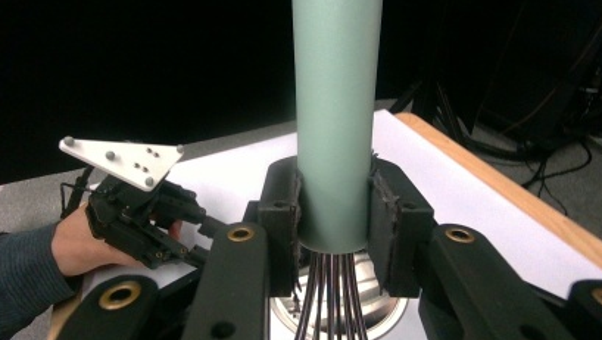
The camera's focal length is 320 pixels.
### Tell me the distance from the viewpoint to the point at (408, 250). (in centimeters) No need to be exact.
8 cm

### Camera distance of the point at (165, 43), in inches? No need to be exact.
43 in

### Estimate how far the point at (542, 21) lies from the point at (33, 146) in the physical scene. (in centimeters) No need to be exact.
197 cm

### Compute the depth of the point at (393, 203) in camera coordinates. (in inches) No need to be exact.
3 in

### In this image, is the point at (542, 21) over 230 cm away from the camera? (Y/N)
N

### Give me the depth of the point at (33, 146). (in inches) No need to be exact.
44 in

